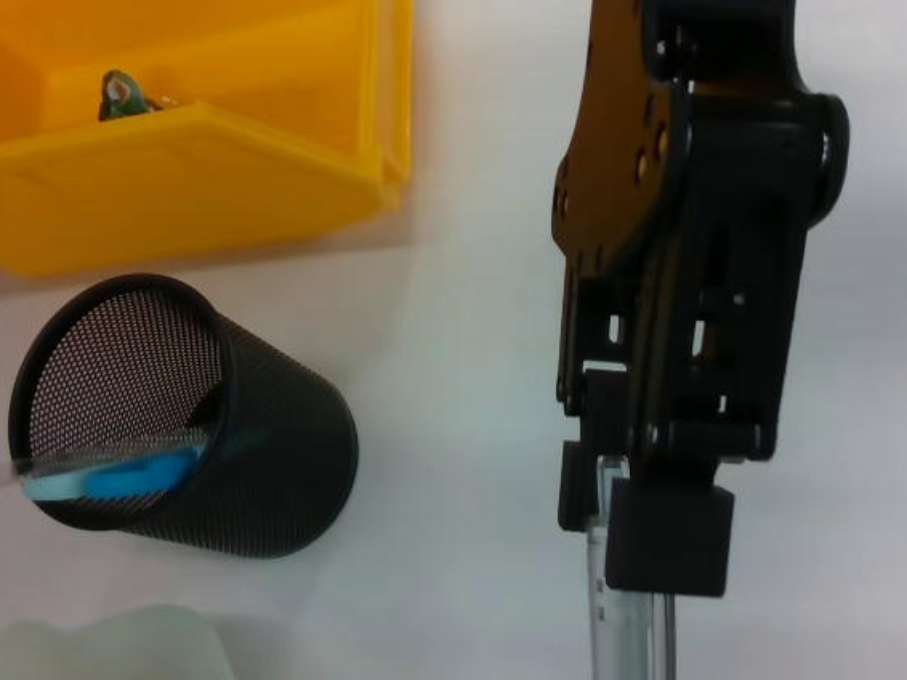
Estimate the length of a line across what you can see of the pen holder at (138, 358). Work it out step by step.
Physical size ≈ 12.7 cm
Edge pixels: (15, 385), (357, 441)
Size in the image = sqrt((357 - 15)^2 + (441 - 385)^2) = 347 px
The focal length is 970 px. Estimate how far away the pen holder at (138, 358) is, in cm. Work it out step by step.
Distance = focal length * physical size / size in the image = 970 * 12.7 / 347 = 35.5 cm
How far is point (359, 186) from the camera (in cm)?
35.4
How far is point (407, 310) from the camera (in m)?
0.399
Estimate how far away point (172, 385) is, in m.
0.385
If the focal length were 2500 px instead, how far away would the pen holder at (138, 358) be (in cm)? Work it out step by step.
Distance = focal length * physical size / size in the image = 2500 * 12.7 / 347 = 91.5 cm
